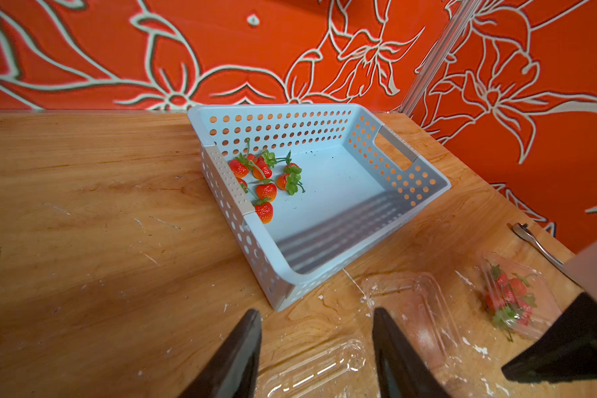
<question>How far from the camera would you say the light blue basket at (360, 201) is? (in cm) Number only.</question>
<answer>35.9</answer>
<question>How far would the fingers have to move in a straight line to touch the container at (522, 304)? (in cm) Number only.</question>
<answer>34.0</answer>
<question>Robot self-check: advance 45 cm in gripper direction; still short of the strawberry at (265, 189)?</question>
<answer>No</answer>
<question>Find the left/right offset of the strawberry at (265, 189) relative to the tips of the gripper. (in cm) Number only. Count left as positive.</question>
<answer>6.5</answer>
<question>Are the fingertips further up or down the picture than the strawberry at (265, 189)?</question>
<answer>Down</answer>
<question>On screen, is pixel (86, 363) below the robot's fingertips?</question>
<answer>Yes</answer>
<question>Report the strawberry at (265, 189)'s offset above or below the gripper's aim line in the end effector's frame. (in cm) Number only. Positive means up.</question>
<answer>-3.9</answer>
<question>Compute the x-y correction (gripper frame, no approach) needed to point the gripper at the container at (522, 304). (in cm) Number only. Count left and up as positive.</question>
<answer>[-26.7, -16.3]</answer>
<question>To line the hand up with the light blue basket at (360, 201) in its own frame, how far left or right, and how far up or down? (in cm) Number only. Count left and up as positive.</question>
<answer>[-7.2, -8.5]</answer>
